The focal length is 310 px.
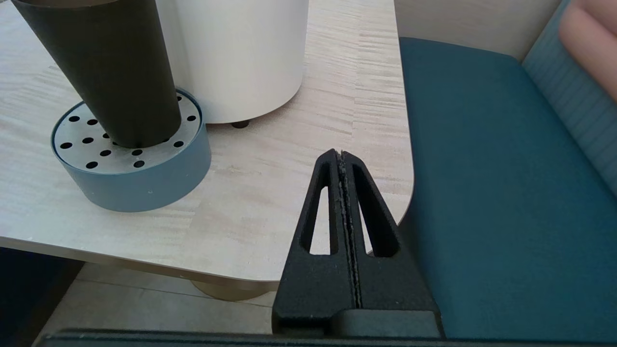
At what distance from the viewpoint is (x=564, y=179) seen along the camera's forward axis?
0.661m

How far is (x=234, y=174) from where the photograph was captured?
28.9 centimetres

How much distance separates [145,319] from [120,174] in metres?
0.858

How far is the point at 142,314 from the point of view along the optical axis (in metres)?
0.888

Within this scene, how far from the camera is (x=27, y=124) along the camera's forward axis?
330 millimetres

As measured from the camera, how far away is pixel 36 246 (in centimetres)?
24.3

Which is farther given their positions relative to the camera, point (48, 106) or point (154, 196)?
point (48, 106)

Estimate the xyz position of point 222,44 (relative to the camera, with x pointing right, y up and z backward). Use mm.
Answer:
(-72, 108, -253)

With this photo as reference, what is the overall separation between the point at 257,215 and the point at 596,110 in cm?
90.3

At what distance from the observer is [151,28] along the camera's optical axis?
0.644 feet

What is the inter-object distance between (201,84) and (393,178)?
0.637 ft

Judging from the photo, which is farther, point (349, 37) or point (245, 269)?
point (349, 37)

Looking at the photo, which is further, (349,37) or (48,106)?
(349,37)

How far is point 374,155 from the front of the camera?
31.2cm

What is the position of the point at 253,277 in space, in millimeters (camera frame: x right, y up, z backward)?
(-42, -74, -225)

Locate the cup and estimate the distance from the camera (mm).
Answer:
(110, 72), 190 mm

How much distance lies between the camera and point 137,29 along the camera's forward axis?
185 mm

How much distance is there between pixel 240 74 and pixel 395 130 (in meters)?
0.173
